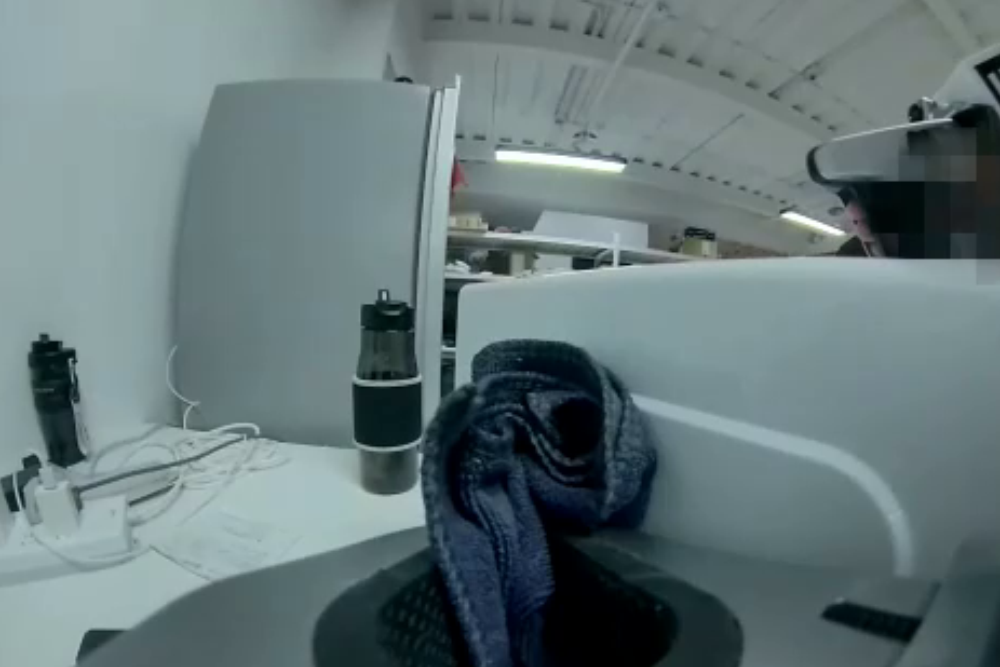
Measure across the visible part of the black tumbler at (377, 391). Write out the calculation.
Actual size: about 8.6 cm
Edges: (353, 391), (420, 391)
Size in pixels = 420 - 353 = 67 px
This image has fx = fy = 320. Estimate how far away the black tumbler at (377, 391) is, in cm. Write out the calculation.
Distance from the camera = focal length * actual size / size in pixels = 320 * 8.6 / 67 = 41.1 cm
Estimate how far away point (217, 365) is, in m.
0.514
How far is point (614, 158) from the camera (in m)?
2.571
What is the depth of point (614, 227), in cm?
359.1
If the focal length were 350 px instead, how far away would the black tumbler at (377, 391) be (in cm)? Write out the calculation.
Distance from the camera = focal length * actual size / size in pixels = 350 * 8.6 / 67 = 44.9 cm
